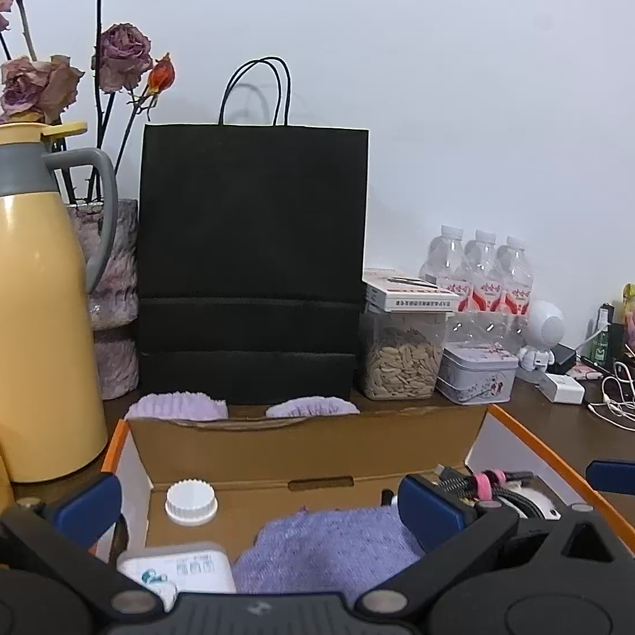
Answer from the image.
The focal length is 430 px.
Q: After a vertical flip of this frame, where would the tall yellow jug appear: right or left?
A: left
Q: To drag the tall yellow jug toward the centre of the photo, which way should it be pulled, left or right?
A: right
